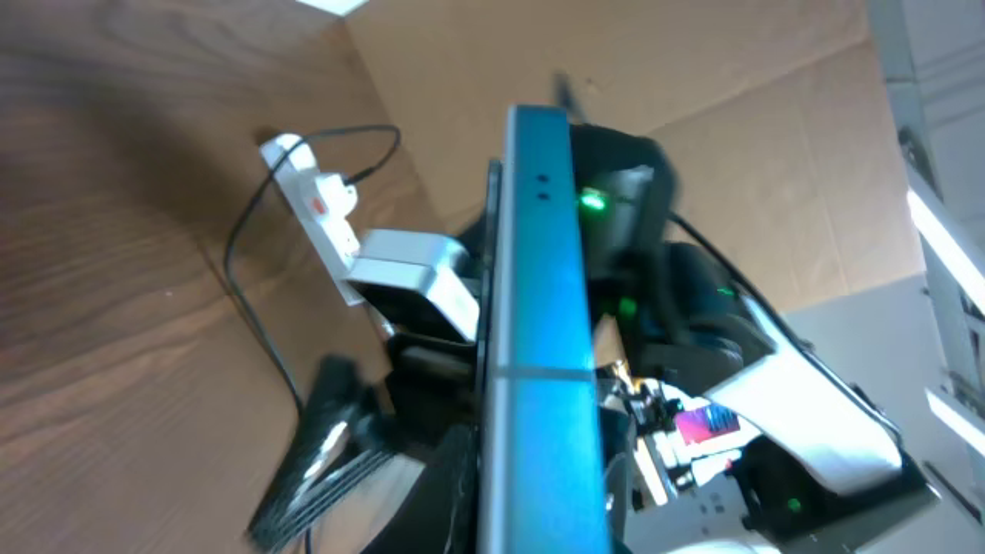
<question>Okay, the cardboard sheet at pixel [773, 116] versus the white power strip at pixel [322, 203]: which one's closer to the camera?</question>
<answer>The white power strip</answer>
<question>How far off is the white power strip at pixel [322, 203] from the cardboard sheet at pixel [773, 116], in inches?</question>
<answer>~29.1 in</answer>
